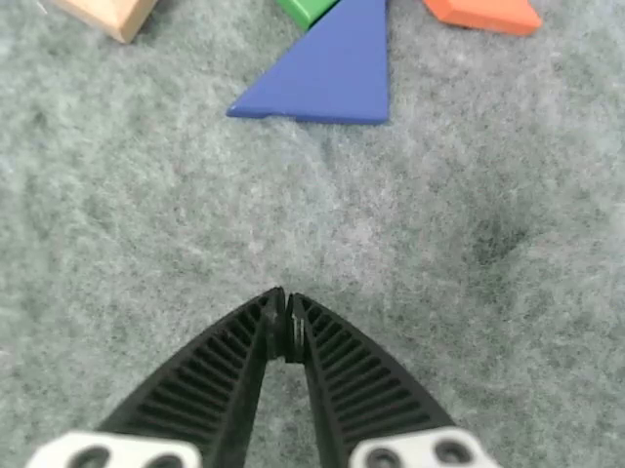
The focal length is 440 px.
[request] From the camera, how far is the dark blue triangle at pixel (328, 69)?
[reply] 13.1 centimeters.
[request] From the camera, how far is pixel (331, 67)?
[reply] 13.2 centimeters.
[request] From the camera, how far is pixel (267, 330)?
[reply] 11.3 centimeters.
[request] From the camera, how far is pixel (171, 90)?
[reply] 13.0 centimeters.
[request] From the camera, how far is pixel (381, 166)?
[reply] 14.2 centimeters.
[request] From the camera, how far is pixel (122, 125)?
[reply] 12.7 centimeters.
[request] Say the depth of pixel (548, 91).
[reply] 15.4 centimeters.
